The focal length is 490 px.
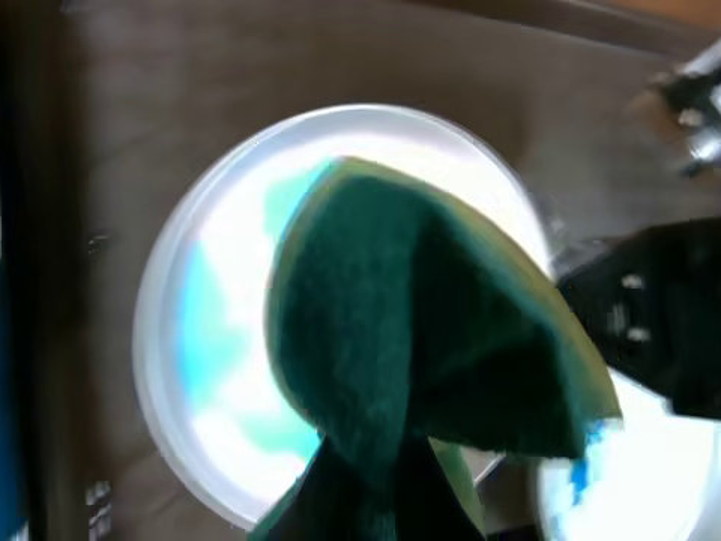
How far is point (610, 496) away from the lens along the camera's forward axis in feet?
0.948

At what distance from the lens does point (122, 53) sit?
0.595 feet

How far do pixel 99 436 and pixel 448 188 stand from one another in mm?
184

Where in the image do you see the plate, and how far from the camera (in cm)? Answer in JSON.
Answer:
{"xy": [221, 314], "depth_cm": 20.2}

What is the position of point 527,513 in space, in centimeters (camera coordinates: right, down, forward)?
(9.6, 13.9, 27.3)

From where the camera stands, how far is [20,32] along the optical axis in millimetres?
170

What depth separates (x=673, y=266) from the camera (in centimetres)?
17.0

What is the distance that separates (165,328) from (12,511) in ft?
0.269

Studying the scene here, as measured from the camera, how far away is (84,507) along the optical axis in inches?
7.46

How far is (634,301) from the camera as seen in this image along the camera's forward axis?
18.5cm

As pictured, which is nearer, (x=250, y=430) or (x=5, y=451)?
(x=5, y=451)

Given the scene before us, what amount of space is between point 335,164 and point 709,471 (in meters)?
0.329

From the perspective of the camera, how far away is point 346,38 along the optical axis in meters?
0.212

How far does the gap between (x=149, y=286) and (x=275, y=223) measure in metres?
0.055

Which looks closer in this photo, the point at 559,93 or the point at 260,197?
the point at 260,197

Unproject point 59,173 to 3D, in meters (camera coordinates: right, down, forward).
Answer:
(-0.108, -0.035, 0.178)

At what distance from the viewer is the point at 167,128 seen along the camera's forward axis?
0.622ft

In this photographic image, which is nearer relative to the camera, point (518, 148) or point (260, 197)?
point (260, 197)

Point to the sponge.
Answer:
[421, 331]
